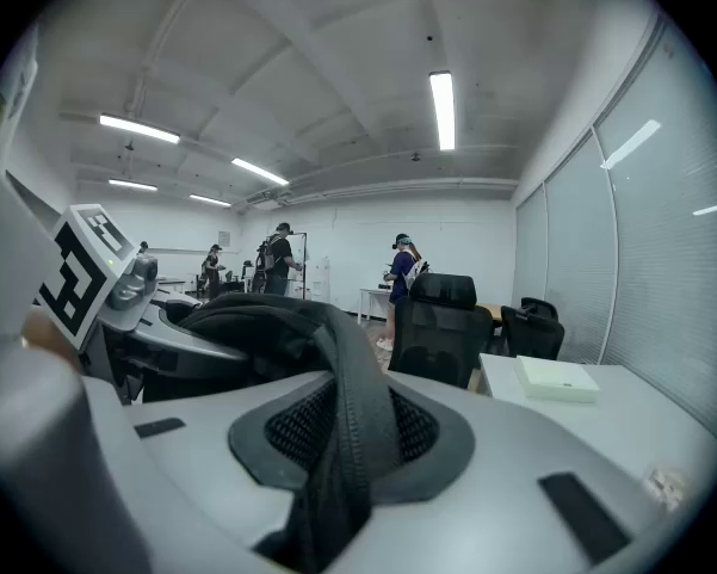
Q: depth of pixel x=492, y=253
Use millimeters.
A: Looks like 2737 millimeters.
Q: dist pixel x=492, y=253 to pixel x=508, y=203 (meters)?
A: About 0.993 meters, straight-line.
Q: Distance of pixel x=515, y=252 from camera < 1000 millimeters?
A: no
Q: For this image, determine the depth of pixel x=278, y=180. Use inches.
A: 127.2 inches.
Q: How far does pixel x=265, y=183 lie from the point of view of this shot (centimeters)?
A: I'd estimate 400.9 centimeters.
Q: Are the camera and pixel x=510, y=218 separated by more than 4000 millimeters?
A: no
